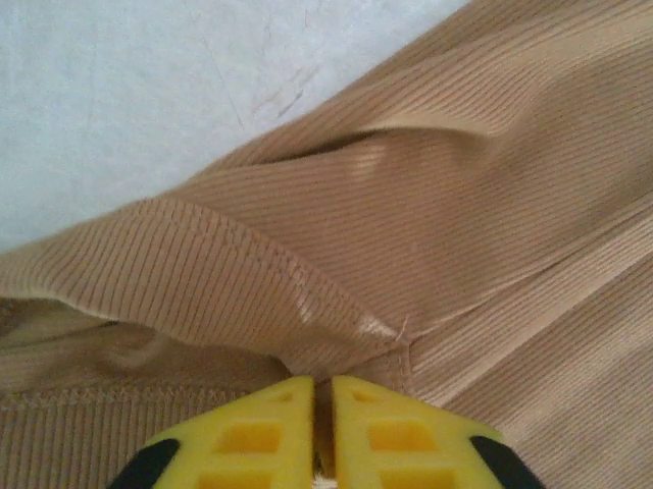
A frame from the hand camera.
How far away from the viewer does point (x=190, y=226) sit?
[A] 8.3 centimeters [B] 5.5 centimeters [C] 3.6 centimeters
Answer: [A] 8.3 centimeters
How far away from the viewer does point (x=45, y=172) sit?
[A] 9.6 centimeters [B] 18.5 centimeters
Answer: [A] 9.6 centimeters
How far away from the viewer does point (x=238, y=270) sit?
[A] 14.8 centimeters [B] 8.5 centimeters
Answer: [B] 8.5 centimeters
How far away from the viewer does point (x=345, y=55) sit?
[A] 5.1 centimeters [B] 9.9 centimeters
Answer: [B] 9.9 centimeters
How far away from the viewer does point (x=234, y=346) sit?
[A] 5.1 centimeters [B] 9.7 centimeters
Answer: [B] 9.7 centimeters
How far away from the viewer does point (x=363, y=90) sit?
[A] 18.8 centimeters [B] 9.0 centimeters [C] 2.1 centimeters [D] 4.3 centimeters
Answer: [B] 9.0 centimeters
